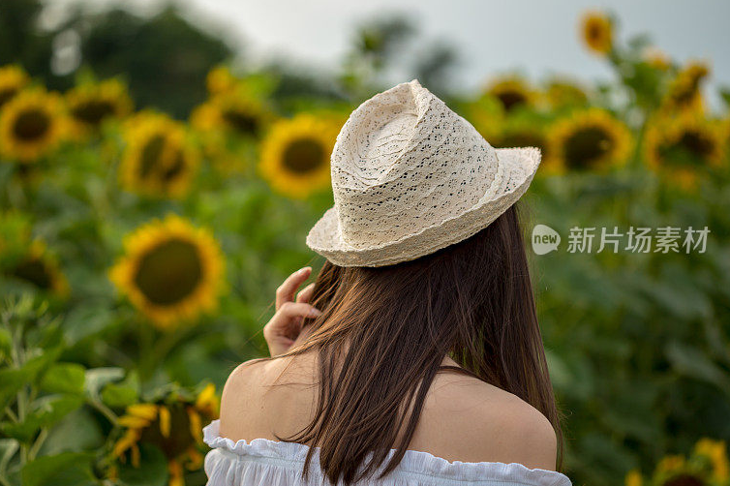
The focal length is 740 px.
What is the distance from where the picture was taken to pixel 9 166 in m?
2.74

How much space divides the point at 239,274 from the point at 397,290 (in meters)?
1.82

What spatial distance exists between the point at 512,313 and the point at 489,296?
6 centimetres

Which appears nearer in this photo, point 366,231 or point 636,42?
point 366,231

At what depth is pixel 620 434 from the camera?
2.50 meters

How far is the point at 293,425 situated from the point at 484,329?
32 centimetres

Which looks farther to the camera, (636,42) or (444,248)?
(636,42)

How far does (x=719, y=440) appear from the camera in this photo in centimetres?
248

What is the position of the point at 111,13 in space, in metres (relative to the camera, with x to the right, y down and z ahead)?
(-3.77, -3.43, 11.03)

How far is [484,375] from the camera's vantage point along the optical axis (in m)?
1.12

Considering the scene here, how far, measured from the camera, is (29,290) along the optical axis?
2.08 meters

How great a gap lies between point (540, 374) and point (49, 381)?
81cm

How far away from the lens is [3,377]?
111cm

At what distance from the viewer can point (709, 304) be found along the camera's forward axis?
2377 mm

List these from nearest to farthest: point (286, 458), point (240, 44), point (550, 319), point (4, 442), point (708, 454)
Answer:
1. point (286, 458)
2. point (4, 442)
3. point (708, 454)
4. point (550, 319)
5. point (240, 44)

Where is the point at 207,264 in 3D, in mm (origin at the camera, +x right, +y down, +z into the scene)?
(-480, 66, 2262)

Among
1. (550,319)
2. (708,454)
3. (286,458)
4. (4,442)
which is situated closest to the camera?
(286,458)

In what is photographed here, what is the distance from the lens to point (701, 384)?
8.17 ft

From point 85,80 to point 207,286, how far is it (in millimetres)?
1611

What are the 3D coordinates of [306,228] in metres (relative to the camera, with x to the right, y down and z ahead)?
(-0.23, -0.06, 2.91)

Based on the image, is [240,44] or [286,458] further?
[240,44]

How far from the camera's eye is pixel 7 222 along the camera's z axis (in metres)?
2.13

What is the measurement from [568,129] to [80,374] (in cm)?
198
